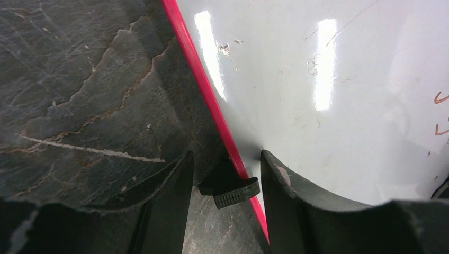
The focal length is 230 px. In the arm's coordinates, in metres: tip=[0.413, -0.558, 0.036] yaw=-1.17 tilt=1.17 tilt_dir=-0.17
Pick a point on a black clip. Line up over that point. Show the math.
Black clip: at (233, 191)
Where the gripper would land: (225, 156)
Gap right in the image: about 0.000 m
Gap up in the image: about -0.022 m
Image right, in the arm's axes = (cos(yaw), sin(yaw)) = (cos(-1.17), sin(-1.17)) = (0.390, -0.921)
Image up, in the arm's axes = (-sin(yaw), cos(yaw)) = (0.921, 0.390)
Move = gap right * image right + gap up * image up = 0.000 * (0.390, -0.921) + (-0.022) * (0.921, 0.390) = (-0.020, -0.009) m
Target = tip + move = (0.413, -0.558) + (-0.020, -0.009) = (0.393, -0.567) m
Length of the move = sqrt((-0.020)^2 + (-0.009)^2) = 0.022 m
Lined up before moving (within 0.02 m)? 0.022 >= 0.02, so no
